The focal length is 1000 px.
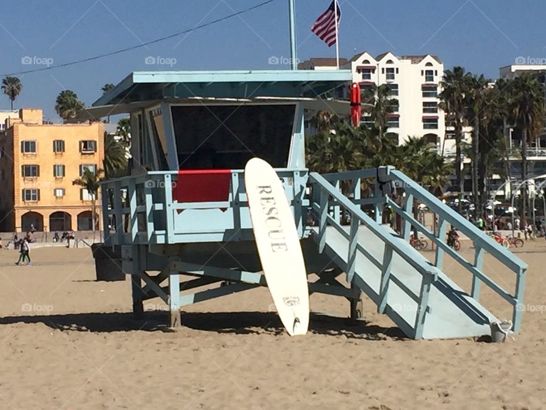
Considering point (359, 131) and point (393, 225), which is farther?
point (359, 131)

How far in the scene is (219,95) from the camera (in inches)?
571

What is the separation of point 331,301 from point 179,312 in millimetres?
5673

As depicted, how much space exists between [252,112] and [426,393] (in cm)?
663

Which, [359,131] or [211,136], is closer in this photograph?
[211,136]

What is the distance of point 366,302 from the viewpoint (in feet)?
63.5

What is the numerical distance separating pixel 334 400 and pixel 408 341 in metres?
3.58

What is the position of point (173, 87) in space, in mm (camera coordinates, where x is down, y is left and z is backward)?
(-1672, 1429, -14358)

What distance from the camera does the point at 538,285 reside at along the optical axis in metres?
23.0

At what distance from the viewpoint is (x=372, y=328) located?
47.1ft

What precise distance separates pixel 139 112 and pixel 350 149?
4737cm

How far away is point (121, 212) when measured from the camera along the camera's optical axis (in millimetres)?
15295

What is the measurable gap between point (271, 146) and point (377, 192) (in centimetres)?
173

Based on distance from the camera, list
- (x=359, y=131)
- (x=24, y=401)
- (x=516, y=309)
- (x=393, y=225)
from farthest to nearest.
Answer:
(x=359, y=131), (x=393, y=225), (x=516, y=309), (x=24, y=401)

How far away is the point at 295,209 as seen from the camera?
14.2 m

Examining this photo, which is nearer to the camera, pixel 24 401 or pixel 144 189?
pixel 24 401

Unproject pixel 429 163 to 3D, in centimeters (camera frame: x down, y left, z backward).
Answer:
(-254, -968, -6229)

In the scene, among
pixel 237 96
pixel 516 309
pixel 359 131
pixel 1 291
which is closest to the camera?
pixel 516 309

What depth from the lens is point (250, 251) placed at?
14.5 m

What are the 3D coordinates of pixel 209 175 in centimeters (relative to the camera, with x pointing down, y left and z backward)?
(-40, 87, -1379)

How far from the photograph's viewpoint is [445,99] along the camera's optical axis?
79138 mm

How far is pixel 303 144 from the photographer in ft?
50.2

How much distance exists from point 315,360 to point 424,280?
1.68m
